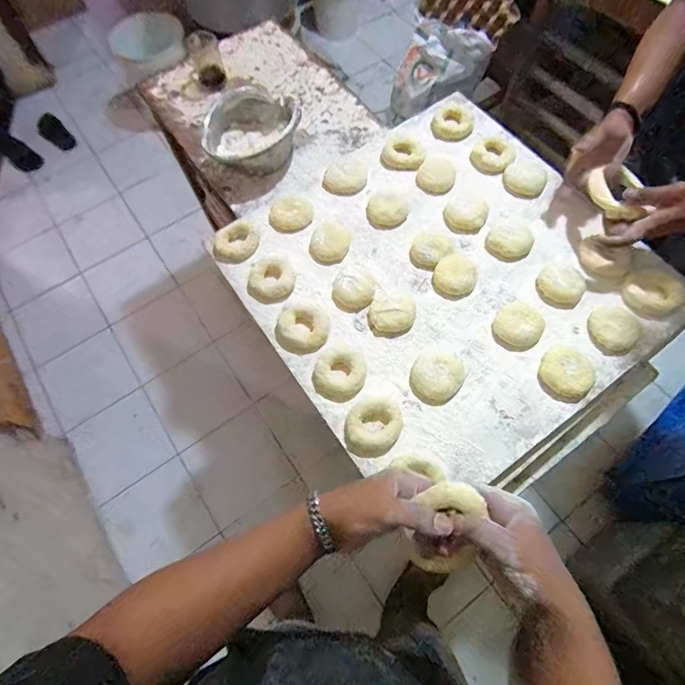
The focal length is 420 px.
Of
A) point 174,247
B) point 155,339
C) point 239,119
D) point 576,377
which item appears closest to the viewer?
point 576,377

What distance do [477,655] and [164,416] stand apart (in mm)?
1301

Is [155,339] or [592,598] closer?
[592,598]

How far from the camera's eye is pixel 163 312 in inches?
66.57

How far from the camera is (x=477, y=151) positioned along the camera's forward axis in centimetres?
77.2

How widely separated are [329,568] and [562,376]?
1.04m

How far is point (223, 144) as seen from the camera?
2.905ft

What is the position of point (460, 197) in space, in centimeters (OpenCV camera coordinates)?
(20.7, -25.4, 73.0)

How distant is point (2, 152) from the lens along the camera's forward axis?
6.991ft

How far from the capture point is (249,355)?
1642 millimetres

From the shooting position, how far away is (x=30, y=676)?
30.4 cm

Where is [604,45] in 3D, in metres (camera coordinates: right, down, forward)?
(0.934, -1.062, 1.485)

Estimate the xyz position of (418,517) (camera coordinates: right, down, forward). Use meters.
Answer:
(0.065, 0.151, 0.359)

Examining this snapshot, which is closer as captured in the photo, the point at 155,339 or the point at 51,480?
the point at 51,480

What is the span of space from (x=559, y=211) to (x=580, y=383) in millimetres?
321

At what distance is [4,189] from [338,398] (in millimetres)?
2389

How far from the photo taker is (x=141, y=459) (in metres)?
1.50

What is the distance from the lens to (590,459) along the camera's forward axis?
1.48 metres

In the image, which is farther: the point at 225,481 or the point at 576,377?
the point at 225,481

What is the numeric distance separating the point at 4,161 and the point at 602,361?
2787mm

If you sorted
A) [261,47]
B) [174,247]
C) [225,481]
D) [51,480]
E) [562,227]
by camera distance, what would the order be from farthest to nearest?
[174,247], [225,481], [51,480], [261,47], [562,227]

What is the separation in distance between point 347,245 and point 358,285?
0.292 ft

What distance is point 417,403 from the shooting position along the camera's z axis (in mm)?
591
